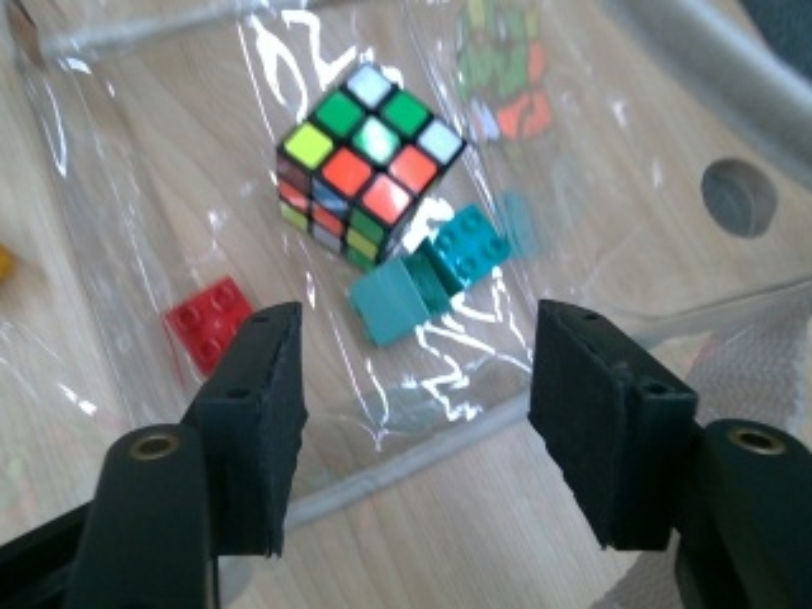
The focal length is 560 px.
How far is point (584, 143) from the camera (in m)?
0.309
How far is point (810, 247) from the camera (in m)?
0.324
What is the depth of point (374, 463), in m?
0.246
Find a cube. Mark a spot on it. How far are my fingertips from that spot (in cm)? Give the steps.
Where the fingertips would meet: at (415, 337), depth ≈ 11.2 cm
Cube: at (369, 166), depth ≈ 21.5 cm
Forward = object depth − fingertip depth = 21.5 − 11.2 = 10.3 cm
Right of the fingertips ≈ -1.0 cm
Down from the fingertips ≈ -6.0 cm
Straight-line distance = √(forward² + right² + down²) = √(10.3² + (-1.0)² + (-6.0)²) = 12.0 cm
